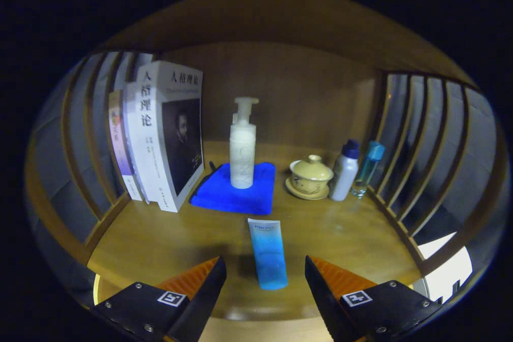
the blue cloth seen at <235, 196> range from camera	28 cm.
width of the blue tube seen at <268, 253>	3 cm.
camera-to-wooden countertop seen at <154, 239> distance	20 cm.
